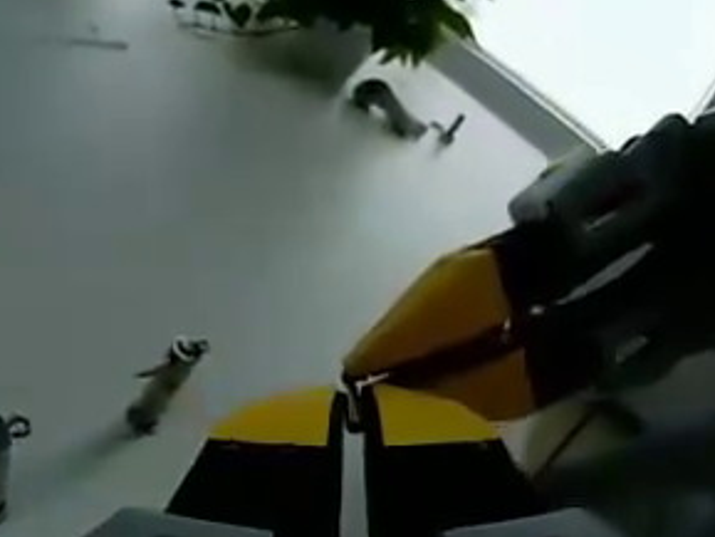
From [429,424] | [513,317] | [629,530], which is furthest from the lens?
[629,530]

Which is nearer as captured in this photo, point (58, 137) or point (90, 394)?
point (90, 394)

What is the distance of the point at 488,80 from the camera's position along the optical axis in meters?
2.29

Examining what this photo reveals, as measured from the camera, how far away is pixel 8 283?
0.23 m

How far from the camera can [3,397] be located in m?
0.19

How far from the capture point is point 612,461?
1.034ft

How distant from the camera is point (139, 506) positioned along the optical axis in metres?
0.20

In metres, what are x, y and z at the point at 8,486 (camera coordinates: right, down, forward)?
(-0.139, 0.099, 0.168)

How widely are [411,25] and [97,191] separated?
0.65 meters

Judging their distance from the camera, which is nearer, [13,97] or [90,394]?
[90,394]

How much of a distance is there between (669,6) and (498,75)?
917mm

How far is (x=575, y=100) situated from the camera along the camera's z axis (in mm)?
2196

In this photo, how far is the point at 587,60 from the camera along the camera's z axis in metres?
2.12

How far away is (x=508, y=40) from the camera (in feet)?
7.40

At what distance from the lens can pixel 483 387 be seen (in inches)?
5.35

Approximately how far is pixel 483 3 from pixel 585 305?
8.290 feet

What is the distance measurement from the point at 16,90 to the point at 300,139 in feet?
1.13

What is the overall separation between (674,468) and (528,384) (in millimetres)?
238

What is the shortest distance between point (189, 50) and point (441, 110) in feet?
2.65

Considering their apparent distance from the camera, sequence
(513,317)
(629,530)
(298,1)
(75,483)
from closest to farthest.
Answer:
(513,317) < (75,483) < (629,530) < (298,1)

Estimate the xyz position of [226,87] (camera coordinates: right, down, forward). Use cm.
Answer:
(-16.1, -21.6, 59.5)

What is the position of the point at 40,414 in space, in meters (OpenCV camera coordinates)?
(-0.141, 0.074, 0.201)
